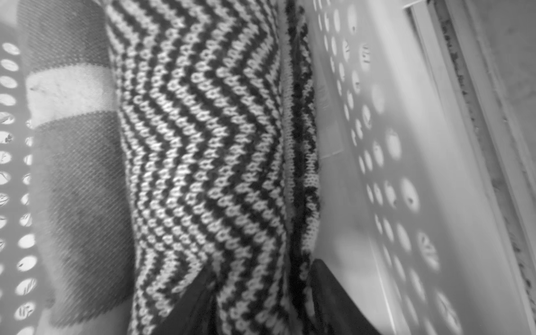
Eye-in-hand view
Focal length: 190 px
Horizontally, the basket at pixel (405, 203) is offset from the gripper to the right.
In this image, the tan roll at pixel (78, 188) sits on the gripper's left.
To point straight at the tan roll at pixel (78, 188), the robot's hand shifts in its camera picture up.
